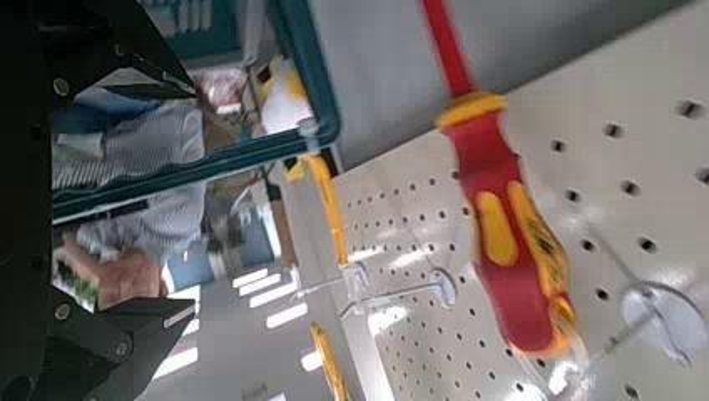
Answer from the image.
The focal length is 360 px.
Between the screwdriver at pixel <502, 218> and the pegboard at pixel <636, 184>, the object deeper in the scene is the pegboard.
The direct distance between the pegboard at pixel <636, 184> and the screwdriver at pixel <502, 218> works out to 0.096 m.
The segment joining the point at <484, 124> and the point at <208, 321> has a length of 3.998 m.
